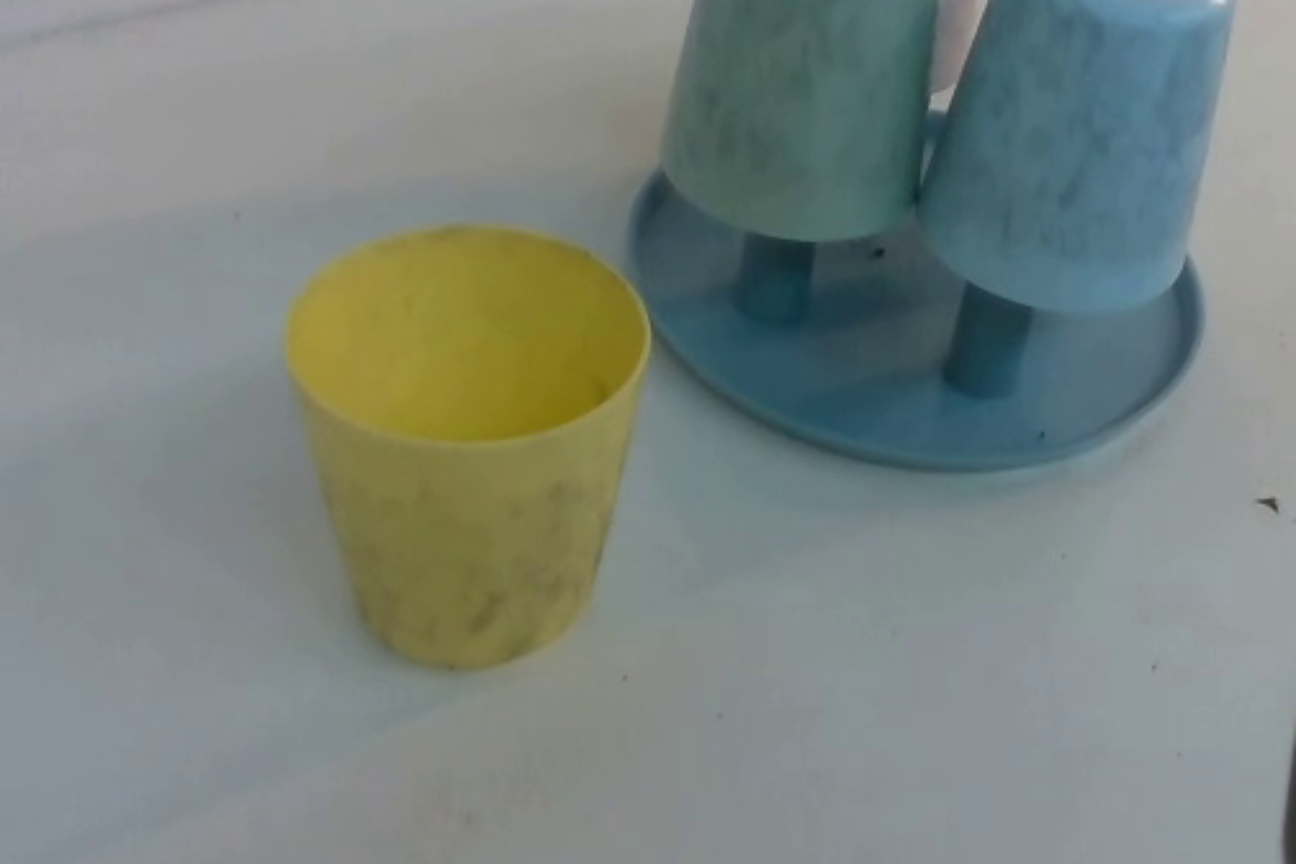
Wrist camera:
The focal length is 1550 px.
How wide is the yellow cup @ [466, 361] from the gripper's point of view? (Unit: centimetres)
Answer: 7 centimetres.
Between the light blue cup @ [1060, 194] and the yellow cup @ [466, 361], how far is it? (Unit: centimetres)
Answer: 16 centimetres.
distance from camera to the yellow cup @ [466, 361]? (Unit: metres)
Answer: 0.38 metres.
